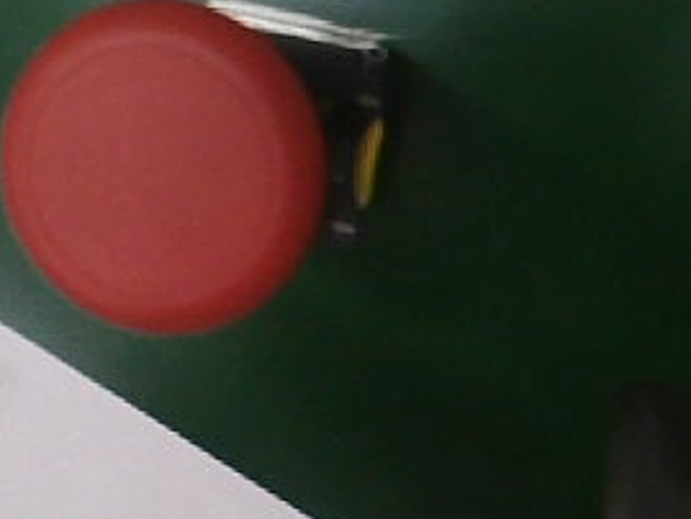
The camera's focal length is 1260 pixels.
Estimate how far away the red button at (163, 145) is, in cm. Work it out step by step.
Real span ≈ 3.6 cm
Edges: (163, 1), (163, 332)
Span in the image = 332 − 1 = 331 px
Distance = focal length × real span ÷ span in the image = 1260 × 3.6 ÷ 331 = 13.7 cm
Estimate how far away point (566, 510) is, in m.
0.214
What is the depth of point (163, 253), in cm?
13.5
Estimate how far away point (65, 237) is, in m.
0.137
